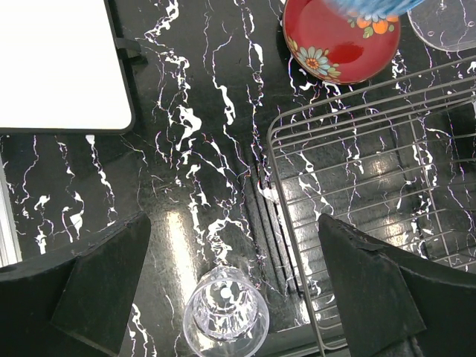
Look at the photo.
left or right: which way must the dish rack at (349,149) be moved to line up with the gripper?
left
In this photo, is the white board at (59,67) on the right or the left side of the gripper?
left
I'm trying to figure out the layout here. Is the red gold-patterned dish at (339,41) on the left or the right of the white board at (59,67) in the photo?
right
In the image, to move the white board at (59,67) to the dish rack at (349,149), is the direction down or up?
down
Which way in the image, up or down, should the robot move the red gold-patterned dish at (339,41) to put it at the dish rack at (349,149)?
down
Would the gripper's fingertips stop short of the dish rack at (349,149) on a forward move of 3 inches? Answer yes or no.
Yes.
